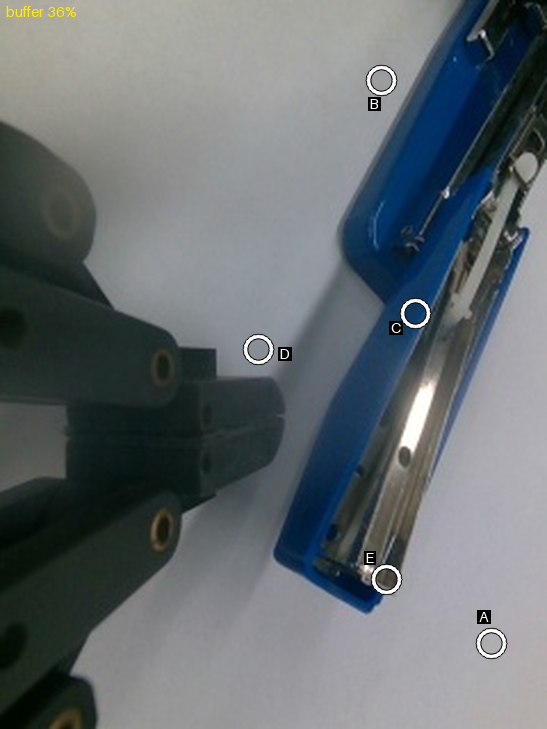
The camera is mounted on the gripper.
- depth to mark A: 18.5 centimeters
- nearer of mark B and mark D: Mark D
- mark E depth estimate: 9.6 centimeters
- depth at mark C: 11.9 centimeters
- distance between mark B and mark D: 9.6 centimeters
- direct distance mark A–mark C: 14.4 centimeters
